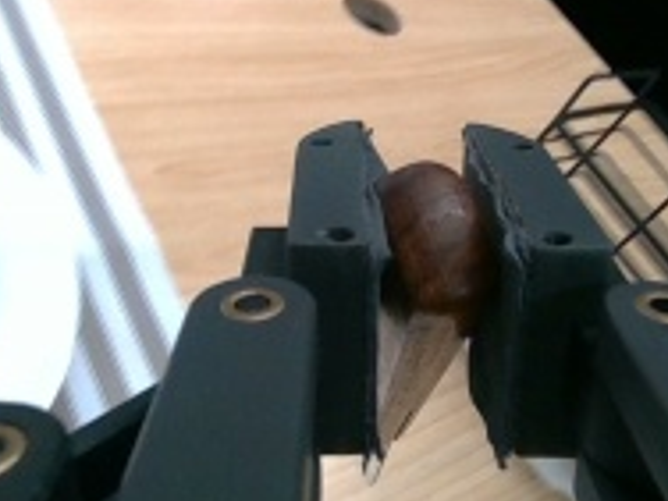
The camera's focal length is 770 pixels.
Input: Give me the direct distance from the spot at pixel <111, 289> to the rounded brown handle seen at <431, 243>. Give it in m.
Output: 0.267
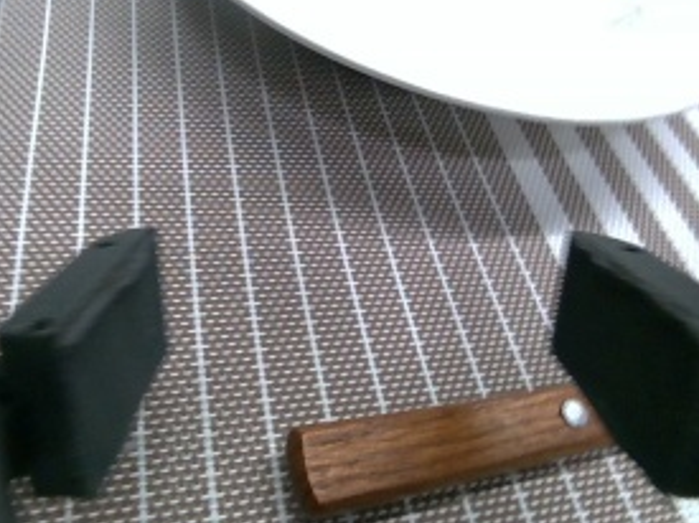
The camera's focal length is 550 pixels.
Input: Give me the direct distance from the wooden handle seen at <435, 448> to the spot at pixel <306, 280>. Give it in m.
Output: 0.051
